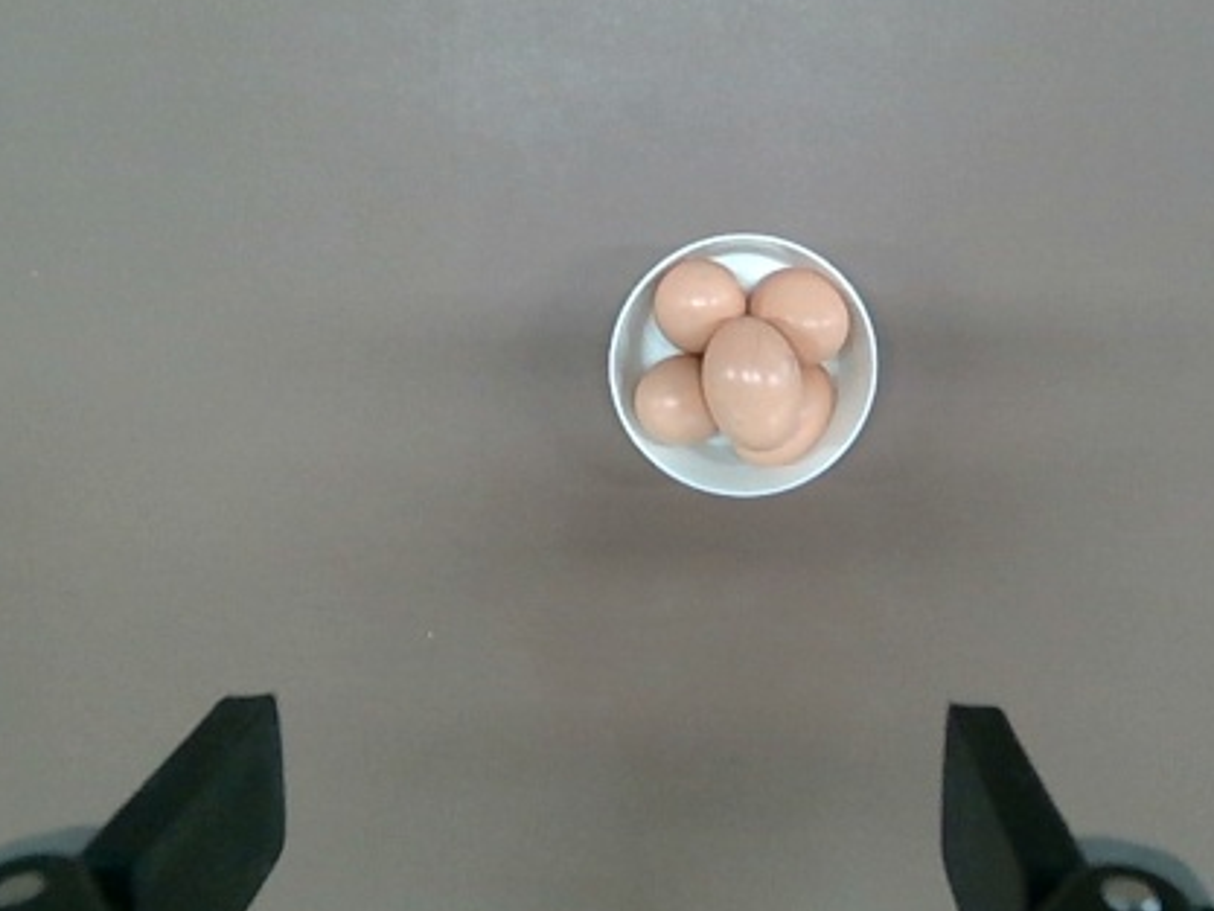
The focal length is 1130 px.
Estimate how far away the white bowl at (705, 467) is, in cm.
50.7
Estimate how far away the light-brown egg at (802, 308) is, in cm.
50.2
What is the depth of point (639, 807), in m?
0.586
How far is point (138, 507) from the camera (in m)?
0.560
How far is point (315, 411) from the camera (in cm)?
55.2
